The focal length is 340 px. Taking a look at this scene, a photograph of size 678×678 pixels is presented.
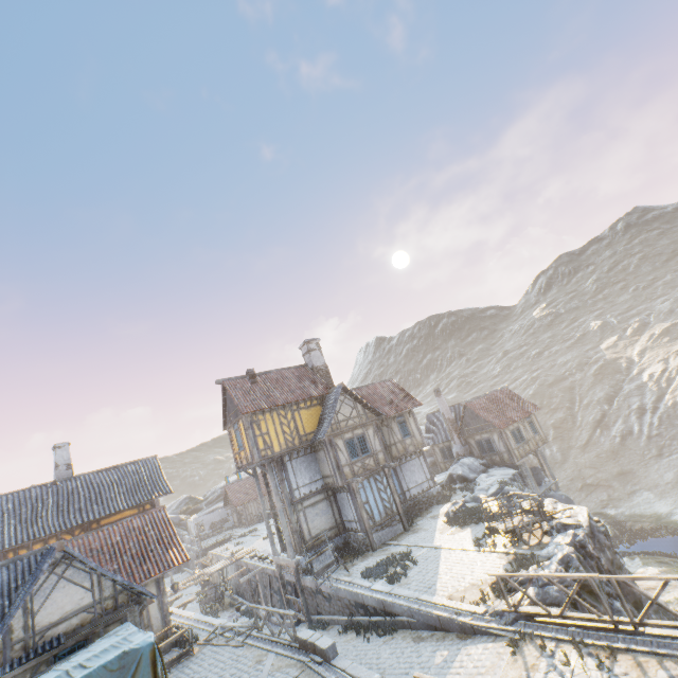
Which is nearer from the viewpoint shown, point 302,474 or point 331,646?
point 331,646

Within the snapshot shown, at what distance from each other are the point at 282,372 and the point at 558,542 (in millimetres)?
18890

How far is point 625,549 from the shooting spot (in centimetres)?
2917

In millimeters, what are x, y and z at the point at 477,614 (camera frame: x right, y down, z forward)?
(4394, 8770, 10773)

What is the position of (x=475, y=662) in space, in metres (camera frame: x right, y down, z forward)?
(3.69, 8.78, 9.20)

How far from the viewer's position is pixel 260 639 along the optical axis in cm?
1413

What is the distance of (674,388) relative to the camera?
144 ft

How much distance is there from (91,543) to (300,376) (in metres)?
15.0

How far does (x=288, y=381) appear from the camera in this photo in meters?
25.0

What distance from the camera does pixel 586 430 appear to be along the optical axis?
4841cm

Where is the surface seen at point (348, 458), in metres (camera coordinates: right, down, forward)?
(0.58, 7.63, 21.70)

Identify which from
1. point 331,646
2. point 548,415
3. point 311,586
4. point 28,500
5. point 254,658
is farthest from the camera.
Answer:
point 548,415

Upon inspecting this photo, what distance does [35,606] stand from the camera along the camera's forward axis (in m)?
11.1

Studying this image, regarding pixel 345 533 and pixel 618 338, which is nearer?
pixel 345 533

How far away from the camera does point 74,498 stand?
69.4 ft

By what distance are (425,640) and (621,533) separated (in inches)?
1220

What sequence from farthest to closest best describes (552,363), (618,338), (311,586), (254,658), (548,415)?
(552,363)
(618,338)
(548,415)
(311,586)
(254,658)

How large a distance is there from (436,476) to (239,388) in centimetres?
2148

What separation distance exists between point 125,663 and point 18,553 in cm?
1454

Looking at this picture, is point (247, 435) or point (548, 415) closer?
point (247, 435)

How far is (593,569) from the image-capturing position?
1233cm

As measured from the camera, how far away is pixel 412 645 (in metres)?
11.6

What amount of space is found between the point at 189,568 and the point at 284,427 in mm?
39930
